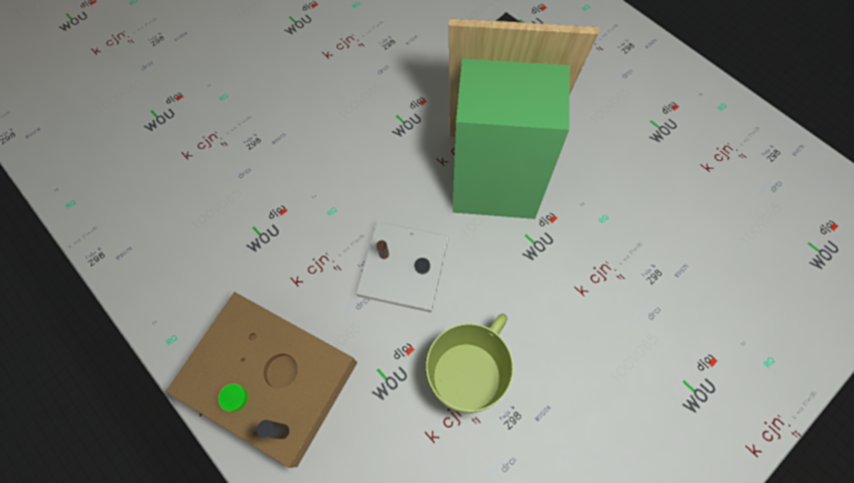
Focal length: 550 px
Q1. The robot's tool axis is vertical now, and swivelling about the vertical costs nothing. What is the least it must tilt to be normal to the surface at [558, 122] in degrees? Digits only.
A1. 0

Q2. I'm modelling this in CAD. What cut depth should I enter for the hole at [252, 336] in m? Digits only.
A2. 0.006

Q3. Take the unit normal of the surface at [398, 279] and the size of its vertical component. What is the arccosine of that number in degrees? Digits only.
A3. 0

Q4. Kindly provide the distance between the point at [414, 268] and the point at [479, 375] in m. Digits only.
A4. 0.138

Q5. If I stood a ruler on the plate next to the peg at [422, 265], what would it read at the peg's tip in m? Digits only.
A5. 0.006

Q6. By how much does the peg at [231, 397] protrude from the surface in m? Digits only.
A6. 0.011

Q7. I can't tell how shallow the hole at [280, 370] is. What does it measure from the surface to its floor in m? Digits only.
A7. 0.013

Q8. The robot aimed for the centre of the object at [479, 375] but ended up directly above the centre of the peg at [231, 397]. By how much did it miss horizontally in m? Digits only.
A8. 0.236

